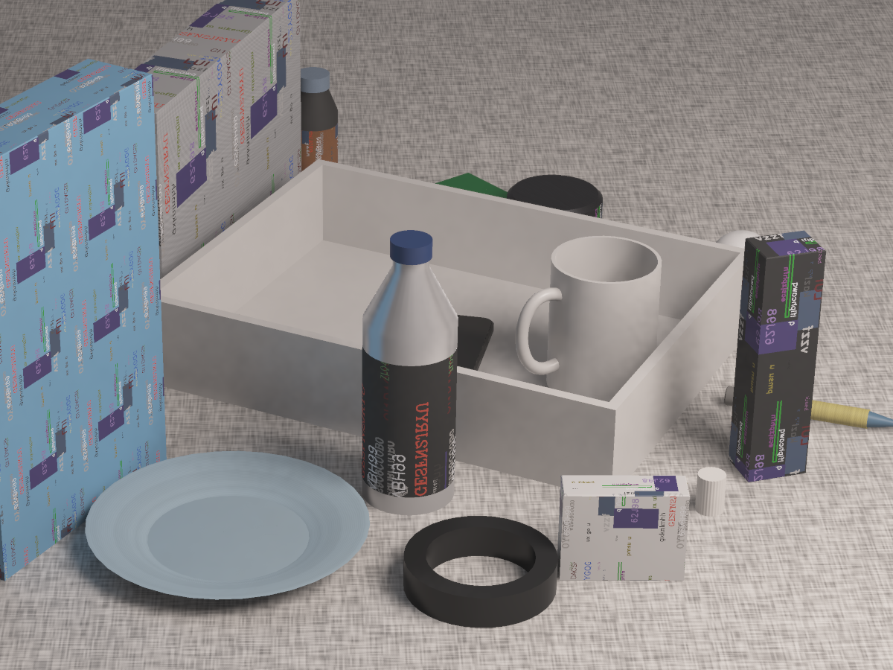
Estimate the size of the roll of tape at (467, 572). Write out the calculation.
Physical size ≈ 10.5 cm
Endpoints: (403, 572), (557, 572)
Size in pixels = 557 - 403 = 154 px
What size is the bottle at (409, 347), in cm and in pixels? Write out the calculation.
Physical size ≈ 21.1 cm
Endpoints: (408, 514), (410, 230)
Size in pixels = √((410 - 408)² + (514 - 230)²) = 284 px
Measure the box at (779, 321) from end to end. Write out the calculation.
Physical size ≈ 19.0 cm
Endpoints: (767, 479), (786, 233)
Size in pixels = √((786 - 767)² + (479 - 233)²) = 247 px
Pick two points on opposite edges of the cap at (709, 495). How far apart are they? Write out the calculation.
Physical size ≈ 3.6 cm
Endpoints: (708, 516), (712, 467)
Size in pixels = √((712 - 708)² + (516 - 467)²) = 49 px
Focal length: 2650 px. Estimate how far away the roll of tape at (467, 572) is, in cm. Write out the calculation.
Distance from the camera = focal length × physical size / size in pixels = 2650 × 10.5 / 154 = 180.7 cm
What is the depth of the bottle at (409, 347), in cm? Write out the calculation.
Distance from the camera = focal length × physical size / size in pixels = 2650 × 21.1 / 284 = 196.9 cm
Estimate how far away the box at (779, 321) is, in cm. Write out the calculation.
Distance from the camera = focal length × physical size / size in pixels = 2650 × 19.0 / 247 = 203.8 cm
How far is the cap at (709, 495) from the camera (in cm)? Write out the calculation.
Distance from the camera = focal length × physical size / size in pixels = 2650 × 3.6 / 49 = 194.7 cm
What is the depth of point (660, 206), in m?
2.404
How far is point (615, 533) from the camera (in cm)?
182.6
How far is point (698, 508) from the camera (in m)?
1.926
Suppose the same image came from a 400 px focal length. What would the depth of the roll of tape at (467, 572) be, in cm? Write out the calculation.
Distance from the camera = focal length × physical size / size in pixels = 400 × 10.5 / 154 = 27.3 cm
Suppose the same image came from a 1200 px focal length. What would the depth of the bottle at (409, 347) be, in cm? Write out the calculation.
Distance from the camera = focal length × physical size / size in pixels = 1200 × 21.1 / 284 = 89.2 cm
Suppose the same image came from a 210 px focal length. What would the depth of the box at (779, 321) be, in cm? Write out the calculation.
Distance from the camera = focal length × physical size / size in pixels = 210 × 19.0 / 247 = 16.2 cm
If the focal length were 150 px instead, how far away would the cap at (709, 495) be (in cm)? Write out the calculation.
Distance from the camera = focal length × physical size / size in pixels = 150 × 3.6 / 49 = 11.0 cm
